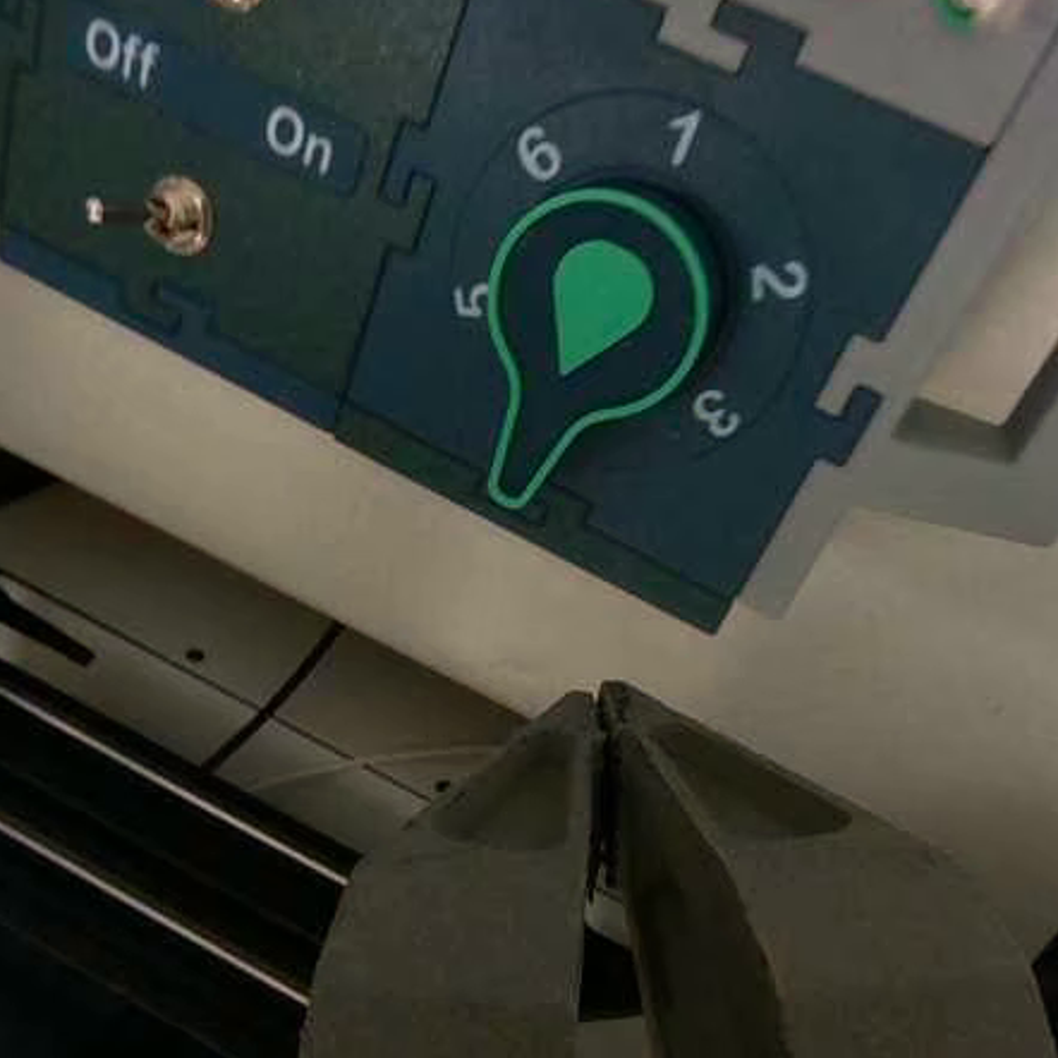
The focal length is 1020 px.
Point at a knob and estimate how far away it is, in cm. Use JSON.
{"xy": [602, 317], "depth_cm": 18.4}
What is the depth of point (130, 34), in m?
0.217
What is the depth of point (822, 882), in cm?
8.0
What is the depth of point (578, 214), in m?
0.181
